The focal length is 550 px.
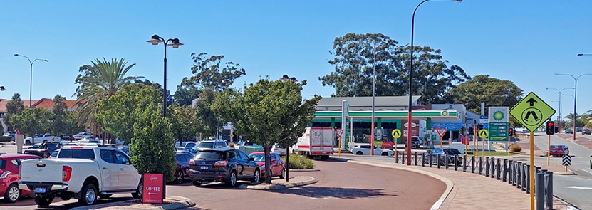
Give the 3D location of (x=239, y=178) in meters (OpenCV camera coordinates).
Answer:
(-2.23, 2.87, 21.62)

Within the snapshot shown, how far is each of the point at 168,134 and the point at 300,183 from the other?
8.76 m

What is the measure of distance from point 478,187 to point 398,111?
5095 centimetres

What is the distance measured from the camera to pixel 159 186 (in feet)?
45.9

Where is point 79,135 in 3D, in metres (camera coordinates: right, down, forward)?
(-29.51, 4.17, 75.25)

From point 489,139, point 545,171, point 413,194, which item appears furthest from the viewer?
point 489,139

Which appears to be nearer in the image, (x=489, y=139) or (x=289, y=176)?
(x=289, y=176)

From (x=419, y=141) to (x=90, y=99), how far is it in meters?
42.0

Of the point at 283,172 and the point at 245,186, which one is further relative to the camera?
the point at 283,172

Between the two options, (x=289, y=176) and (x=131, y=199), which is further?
(x=289, y=176)

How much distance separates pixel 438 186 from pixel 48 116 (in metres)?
62.3

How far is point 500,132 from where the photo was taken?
5175 centimetres

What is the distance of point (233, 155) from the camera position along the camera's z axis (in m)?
21.4

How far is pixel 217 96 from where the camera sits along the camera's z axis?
22531 mm

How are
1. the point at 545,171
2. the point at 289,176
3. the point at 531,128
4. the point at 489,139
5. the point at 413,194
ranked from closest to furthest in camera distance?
the point at 531,128, the point at 545,171, the point at 413,194, the point at 289,176, the point at 489,139

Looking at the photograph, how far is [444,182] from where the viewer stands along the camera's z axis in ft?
79.5

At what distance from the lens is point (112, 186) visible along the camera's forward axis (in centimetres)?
1472

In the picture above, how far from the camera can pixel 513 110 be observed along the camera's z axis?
13.3 meters

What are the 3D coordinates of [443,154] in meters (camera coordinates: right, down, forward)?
(11.39, 3.80, 42.66)

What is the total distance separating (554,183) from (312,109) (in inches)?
473

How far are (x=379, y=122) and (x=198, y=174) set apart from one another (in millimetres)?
55179

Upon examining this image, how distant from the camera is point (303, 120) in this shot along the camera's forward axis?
2175cm

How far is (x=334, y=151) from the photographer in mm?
60688
